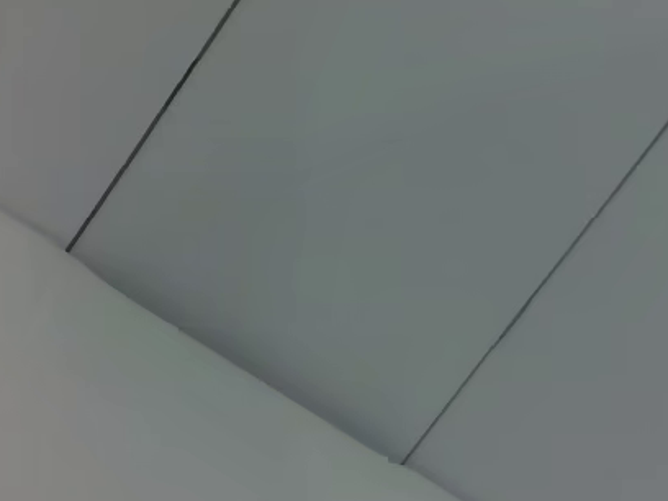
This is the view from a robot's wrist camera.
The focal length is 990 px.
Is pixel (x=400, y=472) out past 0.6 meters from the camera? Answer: yep
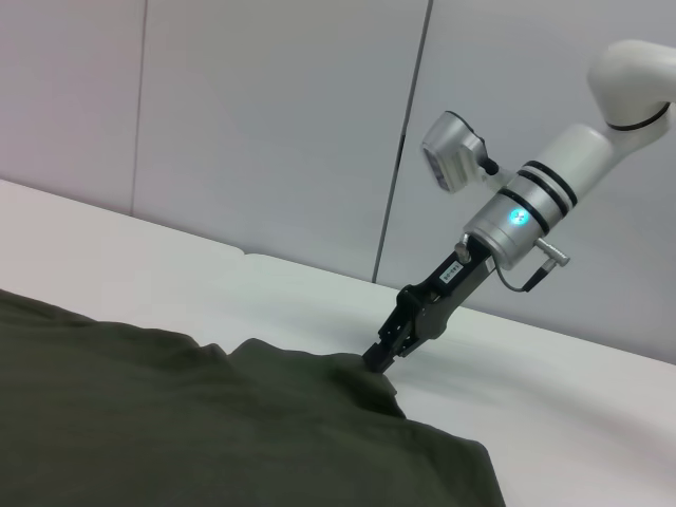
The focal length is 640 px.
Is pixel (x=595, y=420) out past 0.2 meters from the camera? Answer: yep
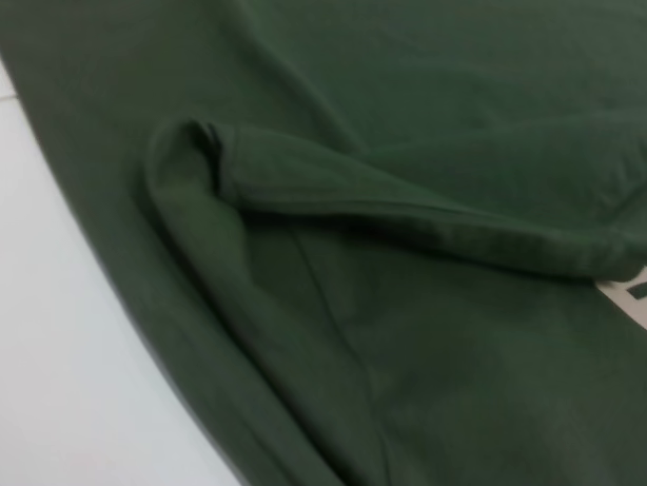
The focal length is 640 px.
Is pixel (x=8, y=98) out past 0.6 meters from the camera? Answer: nope
